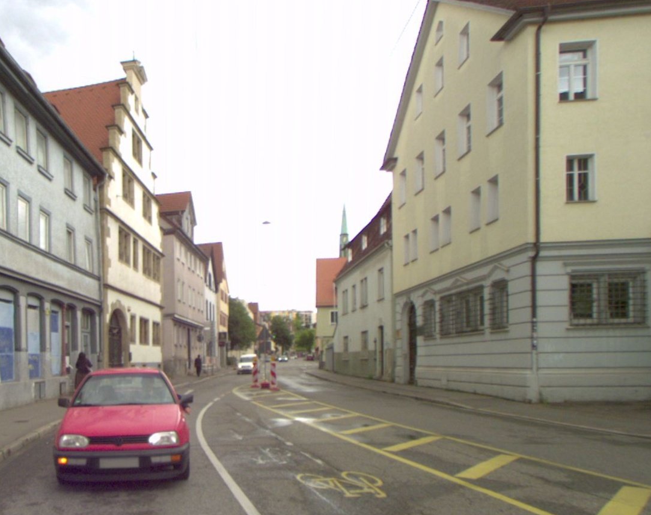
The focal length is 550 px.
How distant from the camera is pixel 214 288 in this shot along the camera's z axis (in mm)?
55881

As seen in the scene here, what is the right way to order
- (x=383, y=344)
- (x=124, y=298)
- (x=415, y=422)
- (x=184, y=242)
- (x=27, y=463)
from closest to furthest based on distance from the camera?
1. (x=27, y=463)
2. (x=415, y=422)
3. (x=124, y=298)
4. (x=383, y=344)
5. (x=184, y=242)

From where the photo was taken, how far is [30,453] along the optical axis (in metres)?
8.41

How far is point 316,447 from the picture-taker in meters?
9.79

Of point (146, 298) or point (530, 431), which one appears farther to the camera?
point (146, 298)

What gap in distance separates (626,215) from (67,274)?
55.6ft

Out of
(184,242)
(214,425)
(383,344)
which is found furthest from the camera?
(184,242)

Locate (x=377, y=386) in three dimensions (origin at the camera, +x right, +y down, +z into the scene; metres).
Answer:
(2.22, 6.02, 26.93)

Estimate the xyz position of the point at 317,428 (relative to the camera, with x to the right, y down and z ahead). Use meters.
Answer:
(-0.21, 3.75, 12.23)

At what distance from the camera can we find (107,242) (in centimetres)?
2289

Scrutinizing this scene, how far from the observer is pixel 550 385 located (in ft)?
57.9

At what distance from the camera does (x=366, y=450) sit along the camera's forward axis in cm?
948

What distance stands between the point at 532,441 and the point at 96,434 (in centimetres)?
876

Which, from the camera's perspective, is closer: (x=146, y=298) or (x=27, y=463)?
(x=27, y=463)

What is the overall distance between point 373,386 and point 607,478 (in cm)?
1907

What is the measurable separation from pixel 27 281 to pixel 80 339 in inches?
206

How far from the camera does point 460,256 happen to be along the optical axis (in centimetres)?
2255

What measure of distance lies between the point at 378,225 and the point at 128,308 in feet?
57.7

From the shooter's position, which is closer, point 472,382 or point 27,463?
point 27,463

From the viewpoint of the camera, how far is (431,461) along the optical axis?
894cm

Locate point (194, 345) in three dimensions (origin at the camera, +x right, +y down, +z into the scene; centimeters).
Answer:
(-1061, 685, 4363)

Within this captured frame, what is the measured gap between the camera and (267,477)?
718 cm

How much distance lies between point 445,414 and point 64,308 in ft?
41.6
